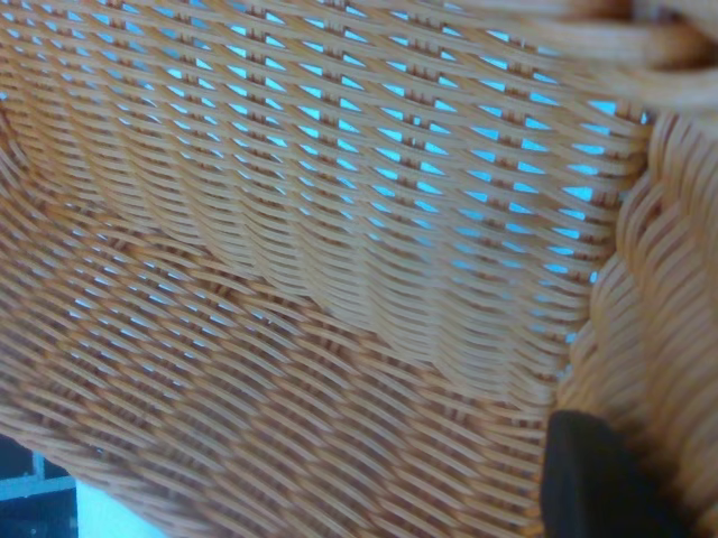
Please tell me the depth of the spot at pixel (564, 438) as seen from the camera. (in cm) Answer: 11cm
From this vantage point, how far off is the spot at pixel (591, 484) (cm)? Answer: 10cm
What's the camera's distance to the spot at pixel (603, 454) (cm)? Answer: 10cm
